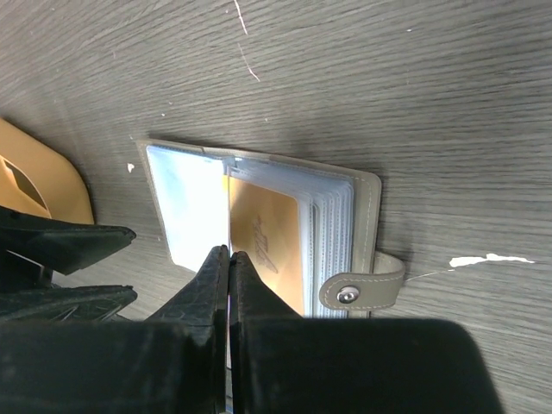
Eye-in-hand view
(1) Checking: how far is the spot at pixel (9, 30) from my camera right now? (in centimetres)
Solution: About 28.8 cm
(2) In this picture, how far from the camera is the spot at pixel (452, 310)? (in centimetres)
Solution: About 17.7 cm
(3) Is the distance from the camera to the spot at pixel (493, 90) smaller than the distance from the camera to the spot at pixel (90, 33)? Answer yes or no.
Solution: Yes
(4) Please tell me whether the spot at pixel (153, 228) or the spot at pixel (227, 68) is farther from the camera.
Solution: The spot at pixel (153, 228)
